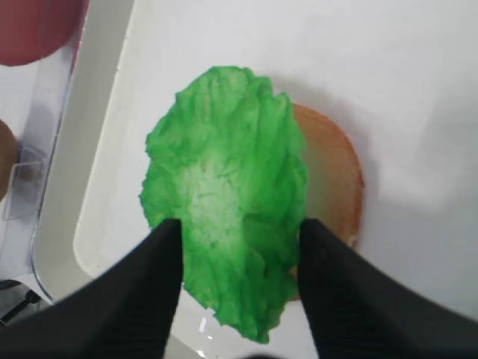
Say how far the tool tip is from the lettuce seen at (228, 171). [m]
0.025 m
